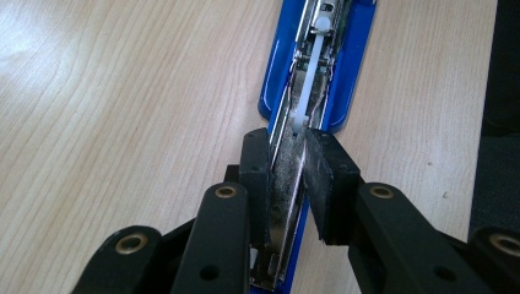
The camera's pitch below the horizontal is 73°.
